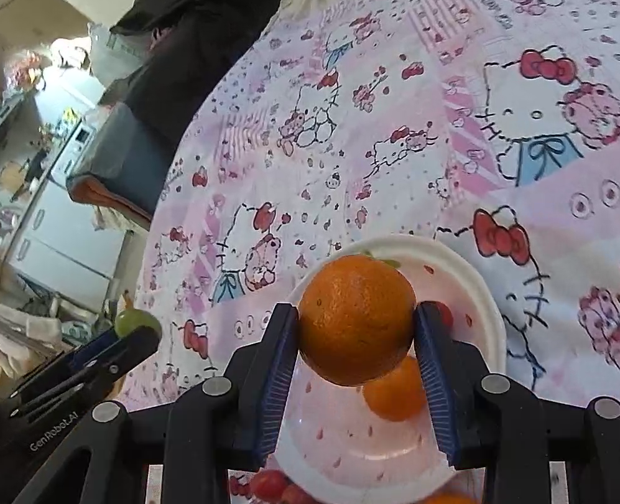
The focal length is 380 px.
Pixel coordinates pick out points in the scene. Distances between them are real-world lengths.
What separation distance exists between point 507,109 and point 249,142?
352 mm

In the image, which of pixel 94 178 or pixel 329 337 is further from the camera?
pixel 94 178

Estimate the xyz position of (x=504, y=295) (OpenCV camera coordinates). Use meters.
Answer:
(0.118, 0.029, 0.213)

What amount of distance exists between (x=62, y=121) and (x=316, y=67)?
2.945 m

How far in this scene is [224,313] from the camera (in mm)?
388

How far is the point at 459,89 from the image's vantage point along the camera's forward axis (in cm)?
30.4

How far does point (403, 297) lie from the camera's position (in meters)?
0.118

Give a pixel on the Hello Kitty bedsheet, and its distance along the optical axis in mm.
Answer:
(587, 125), 197 mm

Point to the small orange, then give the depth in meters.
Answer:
[396, 389], 0.214 meters

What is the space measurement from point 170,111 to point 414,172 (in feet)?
1.823

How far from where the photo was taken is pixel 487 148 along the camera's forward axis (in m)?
0.256

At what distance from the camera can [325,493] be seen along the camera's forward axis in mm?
221

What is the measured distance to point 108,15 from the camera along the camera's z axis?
130.0 cm

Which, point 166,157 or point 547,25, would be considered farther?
point 166,157

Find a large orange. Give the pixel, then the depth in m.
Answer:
[356, 325], 0.114 m

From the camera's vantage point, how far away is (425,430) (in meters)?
0.222

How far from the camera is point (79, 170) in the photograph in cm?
52.6

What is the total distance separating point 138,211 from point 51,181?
7.606 ft

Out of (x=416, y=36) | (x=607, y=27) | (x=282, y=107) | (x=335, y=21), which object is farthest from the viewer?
(x=335, y=21)

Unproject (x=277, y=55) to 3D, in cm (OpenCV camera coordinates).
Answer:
(-6.6, -35.1, 62.7)
